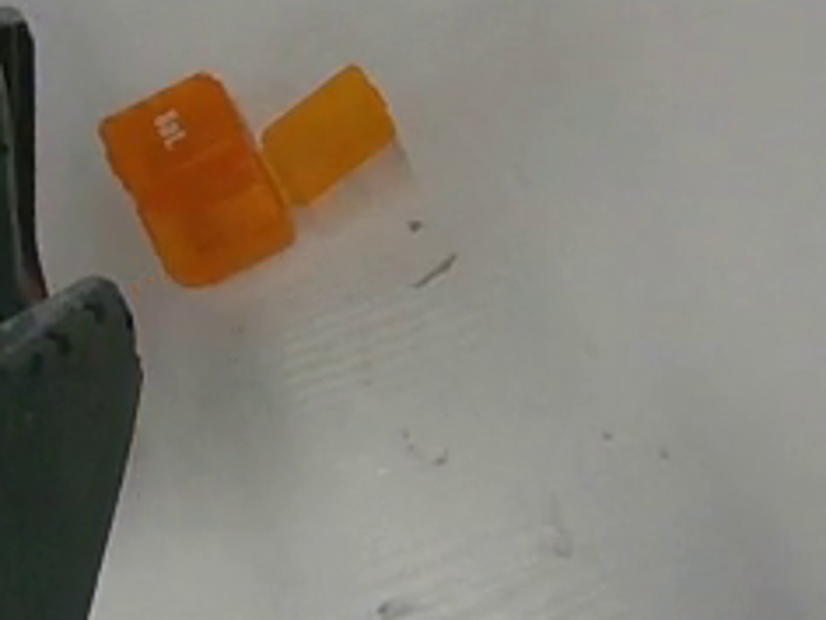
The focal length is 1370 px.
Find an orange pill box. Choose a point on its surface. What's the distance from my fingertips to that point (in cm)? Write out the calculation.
Where the fingertips would meet: pixel (496, 315), depth ≈ 14.9 cm
Orange pill box: pixel (180, 145), depth ≈ 40.7 cm
Ahead = object depth − fingertip depth = 40.7 − 14.9 = 25.8 cm
Right of the fingertips ≈ -9.7 cm
Down from the fingertips ≈ -2.0 cm
Total distance = √(ahead² + right² + down²) = √(25.8² + (-9.7)² + (-2.0)²) = 27.6 cm
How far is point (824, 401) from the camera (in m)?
0.388
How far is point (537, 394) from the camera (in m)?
0.393
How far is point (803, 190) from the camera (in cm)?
41.7
